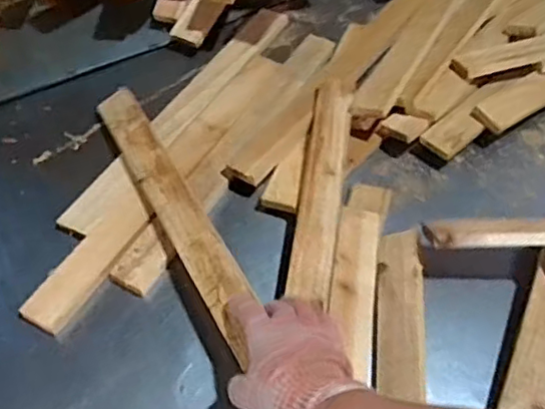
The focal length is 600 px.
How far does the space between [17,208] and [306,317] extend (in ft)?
1.39

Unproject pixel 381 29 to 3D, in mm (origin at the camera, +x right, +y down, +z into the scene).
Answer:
(176, -283, 960)

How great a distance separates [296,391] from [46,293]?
35.1cm

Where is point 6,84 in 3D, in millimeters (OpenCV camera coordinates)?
(-408, -184, 926)

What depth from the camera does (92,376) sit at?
644 mm

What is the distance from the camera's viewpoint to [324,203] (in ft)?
2.39

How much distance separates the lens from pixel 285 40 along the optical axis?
0.98 meters

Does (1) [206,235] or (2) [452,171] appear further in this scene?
(2) [452,171]

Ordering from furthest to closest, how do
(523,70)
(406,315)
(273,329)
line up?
(523,70), (406,315), (273,329)

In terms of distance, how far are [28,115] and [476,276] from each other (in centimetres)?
66.2

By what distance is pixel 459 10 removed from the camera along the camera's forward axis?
0.97m

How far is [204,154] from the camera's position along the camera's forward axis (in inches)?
32.19

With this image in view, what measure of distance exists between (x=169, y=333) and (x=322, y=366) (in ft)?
0.71

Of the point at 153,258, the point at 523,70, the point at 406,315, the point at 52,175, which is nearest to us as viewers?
the point at 406,315

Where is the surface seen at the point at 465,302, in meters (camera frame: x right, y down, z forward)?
(0.230, 0.117, 0.705)

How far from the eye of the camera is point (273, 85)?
0.90m

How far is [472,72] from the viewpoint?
92.2 cm

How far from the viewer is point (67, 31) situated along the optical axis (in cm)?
102.6

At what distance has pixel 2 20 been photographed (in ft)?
3.22

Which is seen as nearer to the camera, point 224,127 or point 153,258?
point 153,258

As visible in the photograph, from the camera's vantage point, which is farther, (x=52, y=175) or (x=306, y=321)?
(x=52, y=175)

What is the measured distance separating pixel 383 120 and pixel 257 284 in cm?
29.3

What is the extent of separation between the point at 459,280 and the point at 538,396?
17.3 cm
